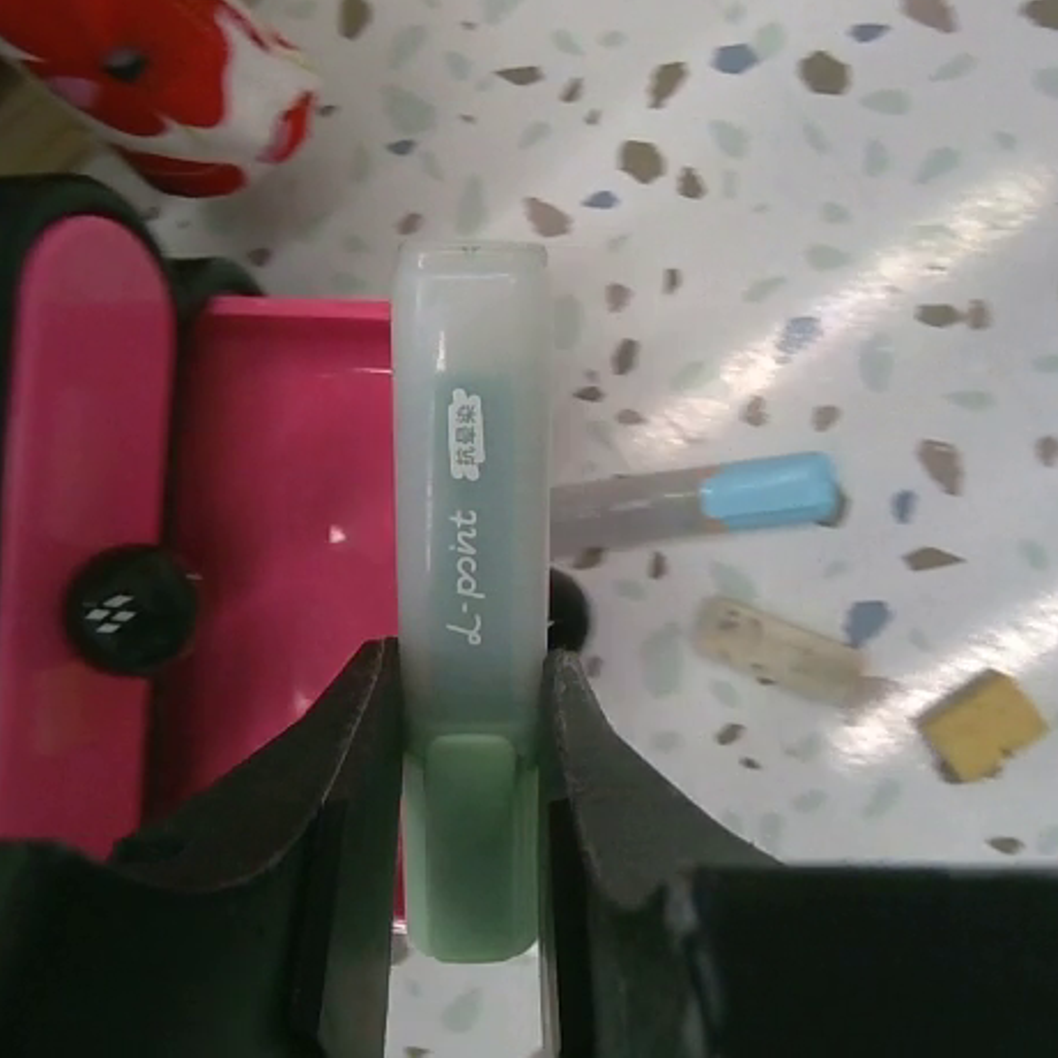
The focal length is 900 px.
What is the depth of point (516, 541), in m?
0.13
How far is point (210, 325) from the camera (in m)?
0.26
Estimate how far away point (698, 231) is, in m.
0.33
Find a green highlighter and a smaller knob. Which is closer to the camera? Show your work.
Green highlighter: at (470, 300), depth ≈ 12.4 cm
Smaller knob: at (132, 599), depth ≈ 19.2 cm
Comparison: 12.4 < 19.2
Answer: green highlighter
